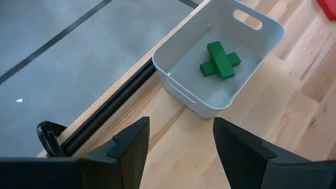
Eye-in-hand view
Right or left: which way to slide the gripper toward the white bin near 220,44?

Right.

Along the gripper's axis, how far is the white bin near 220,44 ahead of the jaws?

0.242 m.

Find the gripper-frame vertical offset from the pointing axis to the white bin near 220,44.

Up: 0.037 m.

